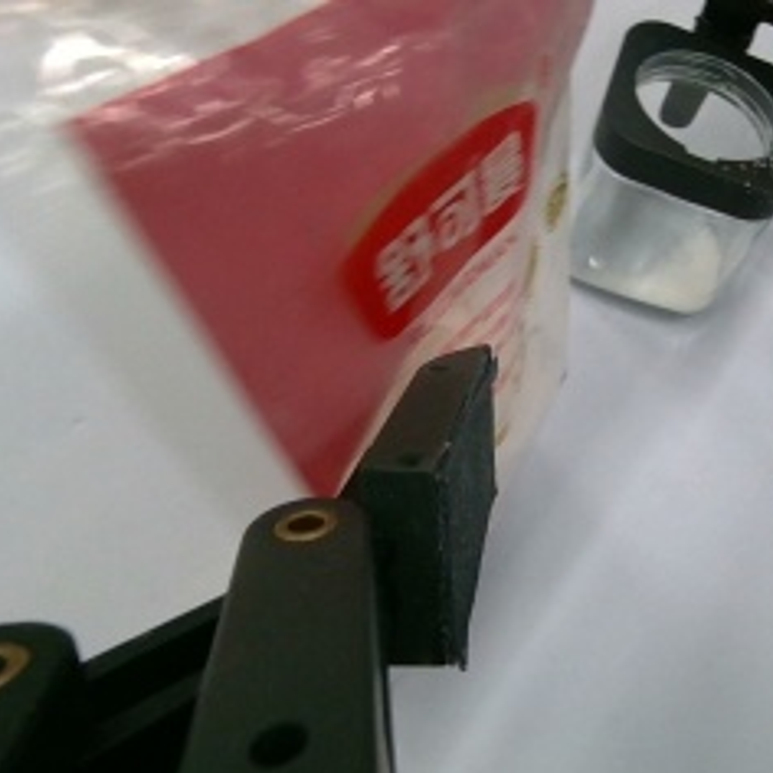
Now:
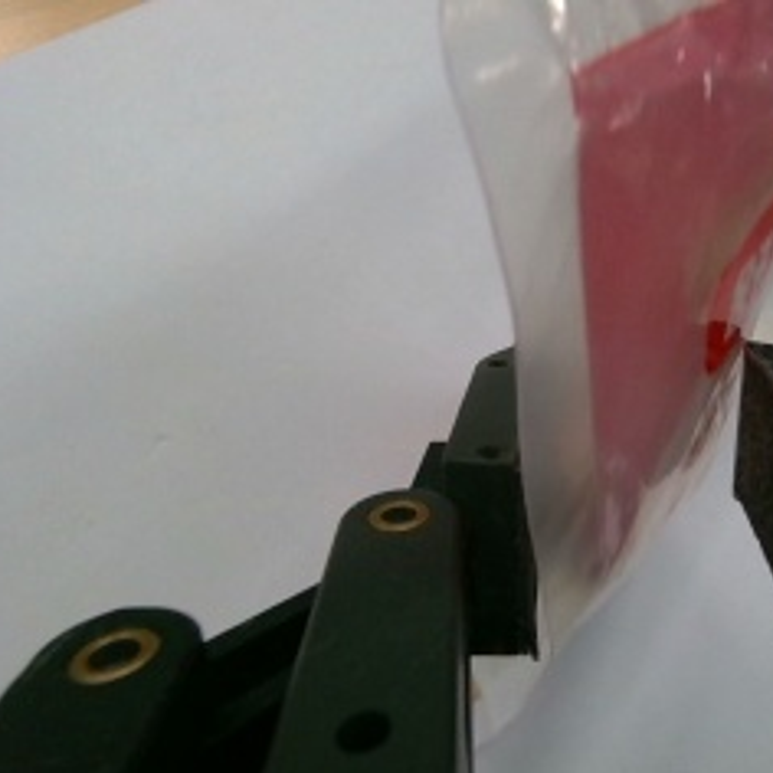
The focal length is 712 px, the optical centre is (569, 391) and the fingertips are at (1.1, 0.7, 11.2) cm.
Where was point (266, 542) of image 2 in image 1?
[200, 519]
